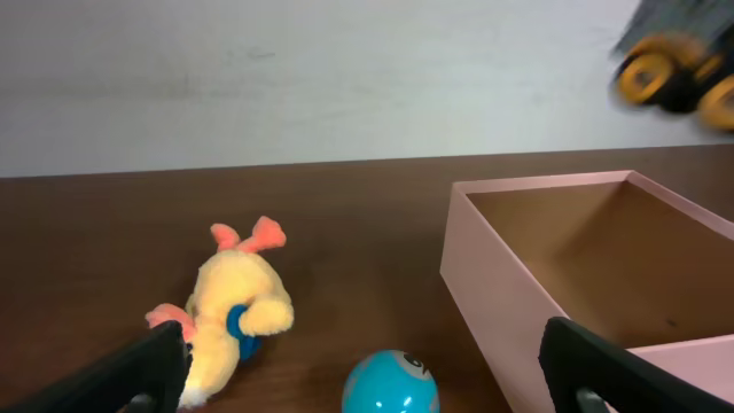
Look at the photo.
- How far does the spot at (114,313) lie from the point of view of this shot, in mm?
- 328 mm
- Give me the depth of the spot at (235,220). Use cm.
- 46.3 cm
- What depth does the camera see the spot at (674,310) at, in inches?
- 12.6 in
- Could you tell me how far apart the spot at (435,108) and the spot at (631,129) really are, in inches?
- 15.7 in
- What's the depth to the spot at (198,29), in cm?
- 51.1 cm
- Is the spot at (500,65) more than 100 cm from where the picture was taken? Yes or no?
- No
